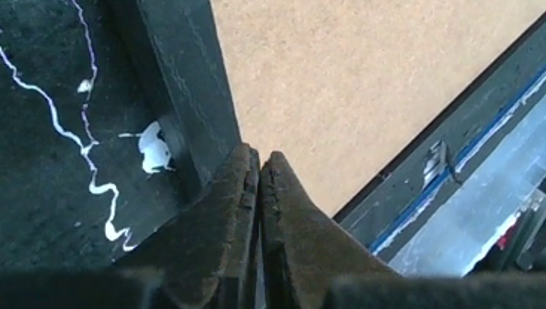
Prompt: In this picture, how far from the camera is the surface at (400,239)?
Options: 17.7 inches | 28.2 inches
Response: 17.7 inches

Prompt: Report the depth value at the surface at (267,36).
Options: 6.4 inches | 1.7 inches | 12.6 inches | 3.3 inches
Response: 6.4 inches

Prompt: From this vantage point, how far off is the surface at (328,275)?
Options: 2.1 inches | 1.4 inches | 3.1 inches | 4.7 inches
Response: 3.1 inches

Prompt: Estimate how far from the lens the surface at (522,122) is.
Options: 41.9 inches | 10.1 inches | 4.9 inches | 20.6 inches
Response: 20.6 inches

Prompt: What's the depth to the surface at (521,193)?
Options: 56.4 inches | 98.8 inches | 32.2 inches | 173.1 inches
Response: 32.2 inches

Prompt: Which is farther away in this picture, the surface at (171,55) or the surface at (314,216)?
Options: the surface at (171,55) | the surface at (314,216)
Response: the surface at (171,55)

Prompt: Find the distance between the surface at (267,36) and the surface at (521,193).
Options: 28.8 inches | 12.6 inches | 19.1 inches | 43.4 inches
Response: 28.8 inches

